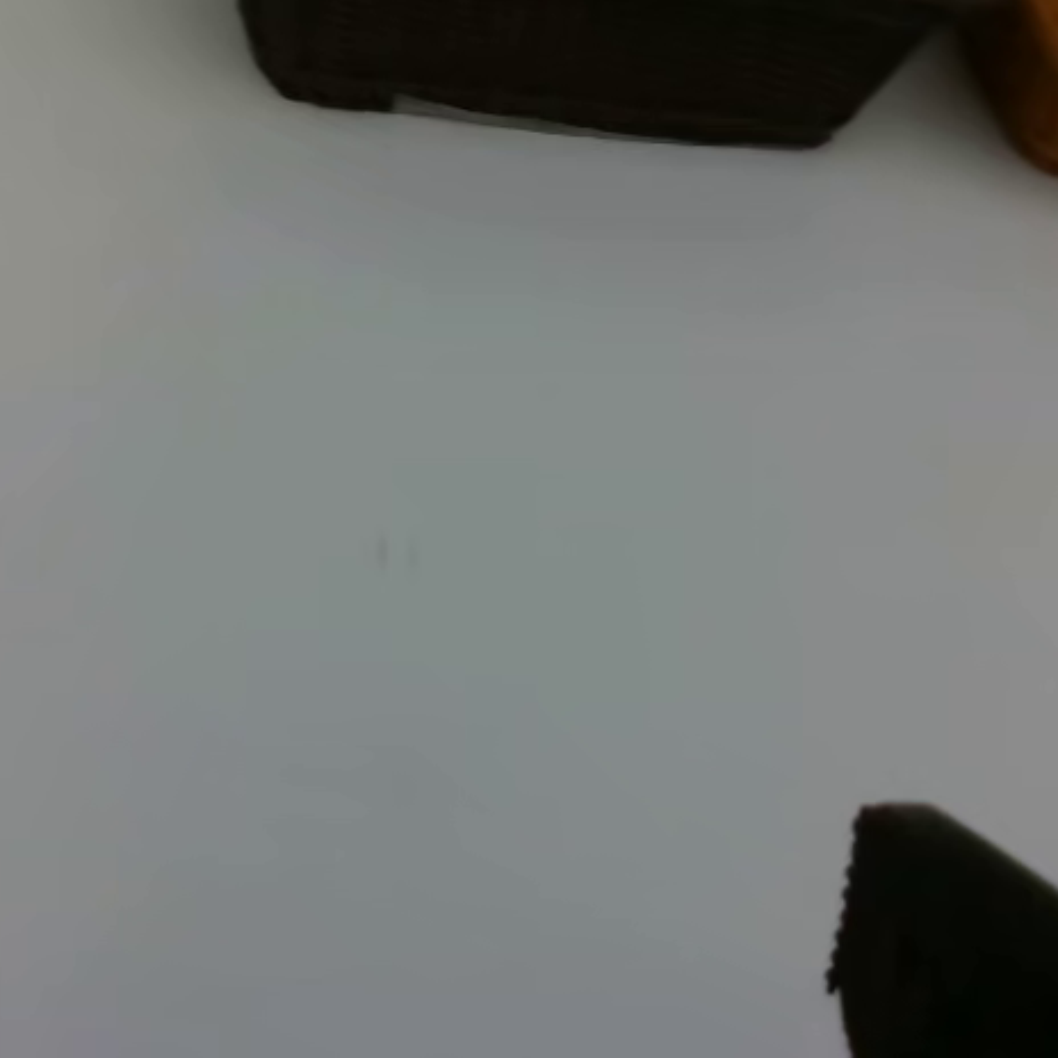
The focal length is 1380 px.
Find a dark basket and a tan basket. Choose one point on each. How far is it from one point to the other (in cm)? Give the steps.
Dark basket: pixel (593, 58), depth: about 50.3 cm
Tan basket: pixel (1047, 80), depth: about 55.4 cm
Gap across the image: about 18.8 cm
Depth gap = 55.4 - 50.3 = 5.1 cm
Straight-line distance = sqrt(gap across the image^2 + depth gap^2) = sqrt(18.8^2 + 5.1^2) = 19.5 cm
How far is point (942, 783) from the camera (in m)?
0.42
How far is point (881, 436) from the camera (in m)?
0.49
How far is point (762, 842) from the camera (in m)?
0.40
